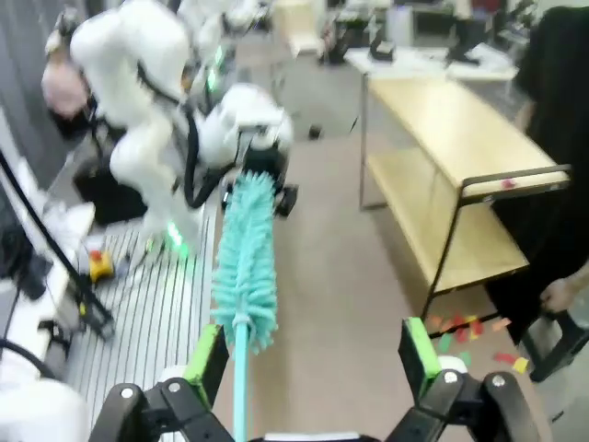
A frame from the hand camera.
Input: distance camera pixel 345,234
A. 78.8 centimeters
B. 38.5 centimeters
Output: A. 78.8 centimeters
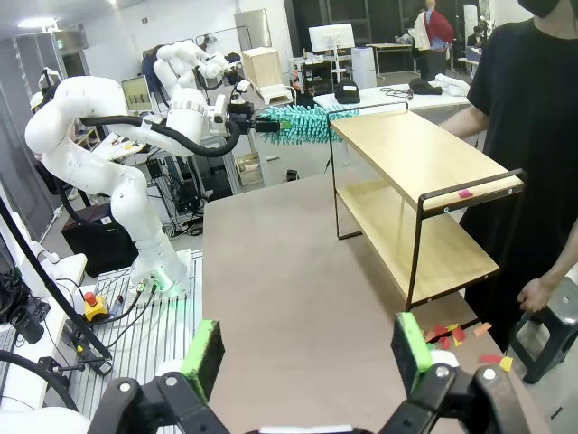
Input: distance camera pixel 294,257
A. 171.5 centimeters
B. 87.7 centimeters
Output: B. 87.7 centimeters
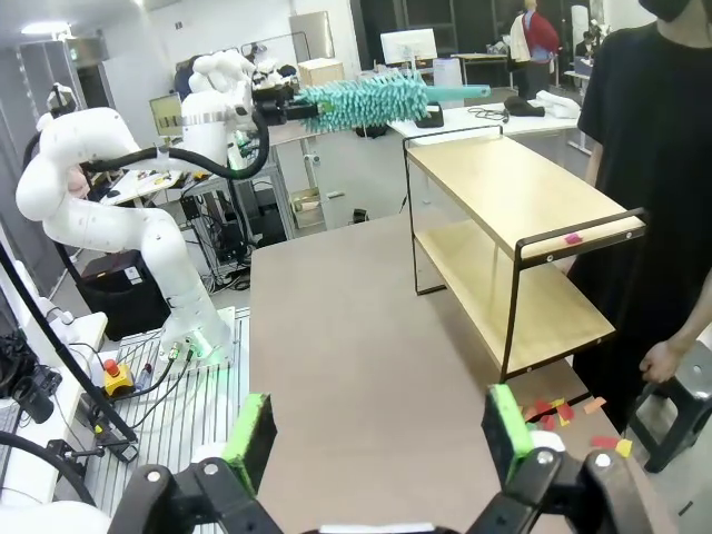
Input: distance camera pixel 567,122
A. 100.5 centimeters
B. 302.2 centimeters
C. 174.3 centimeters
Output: C. 174.3 centimeters
